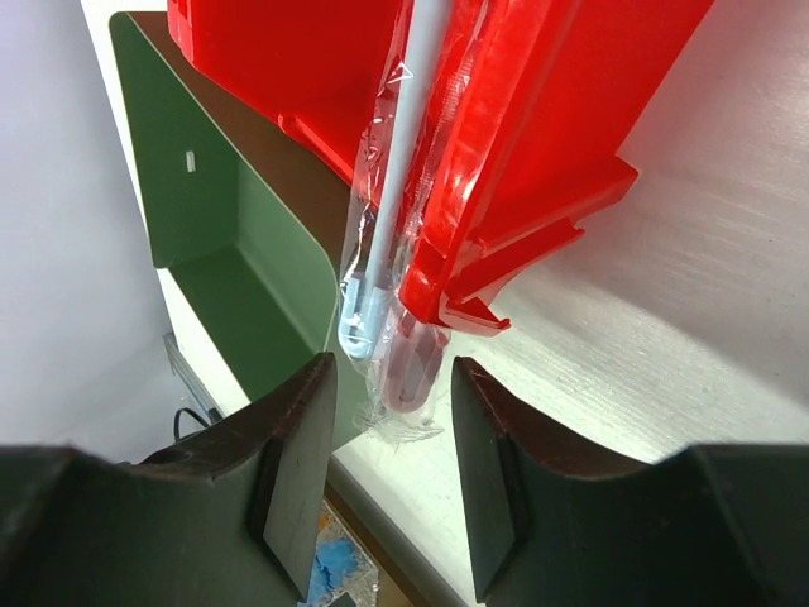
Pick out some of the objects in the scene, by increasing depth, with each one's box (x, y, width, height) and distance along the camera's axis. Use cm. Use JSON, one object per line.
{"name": "red plastic bin", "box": [169, 0, 544, 335], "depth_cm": 8.9}
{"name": "green plastic bin", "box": [110, 14, 254, 432], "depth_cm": 37.4}

